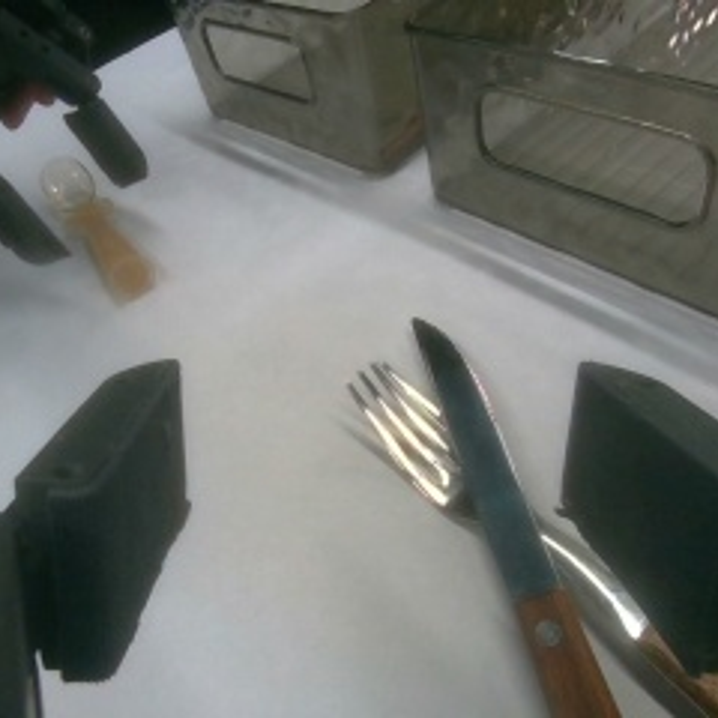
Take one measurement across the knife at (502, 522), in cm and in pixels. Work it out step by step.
Physical size ≈ 1.3 cm
Opposite edges: (484, 530), (528, 512)
Size in the image = sqrt((528 - 484)^2 + (530 - 512)^2) = 48 px
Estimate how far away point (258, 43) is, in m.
0.306
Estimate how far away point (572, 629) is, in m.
0.149
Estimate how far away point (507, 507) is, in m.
0.176
